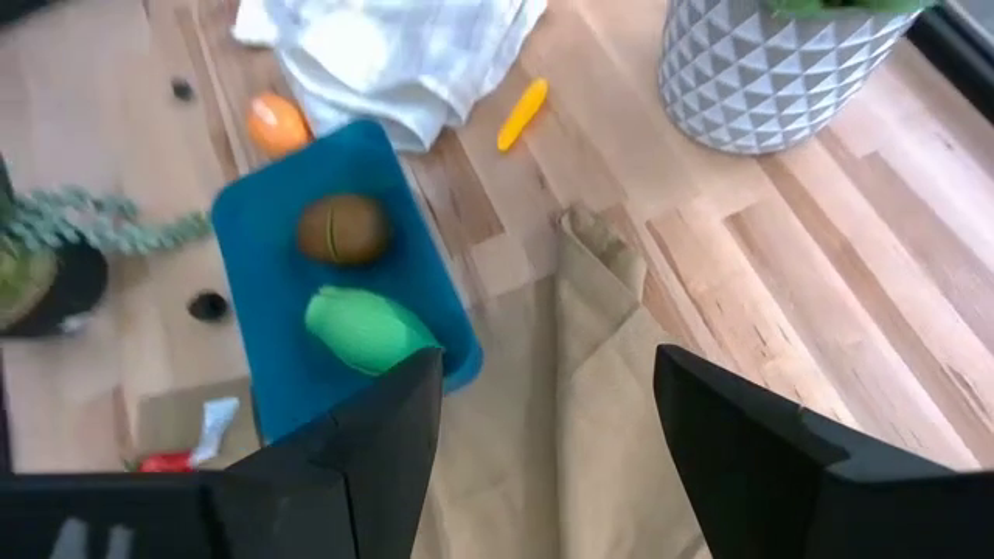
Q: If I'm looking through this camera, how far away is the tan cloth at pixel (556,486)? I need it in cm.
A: 30 centimetres
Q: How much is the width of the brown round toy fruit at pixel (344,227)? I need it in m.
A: 0.06 metres
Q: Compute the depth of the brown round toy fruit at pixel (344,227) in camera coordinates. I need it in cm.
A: 33 centimetres
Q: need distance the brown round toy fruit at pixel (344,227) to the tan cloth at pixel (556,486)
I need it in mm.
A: 211 millimetres
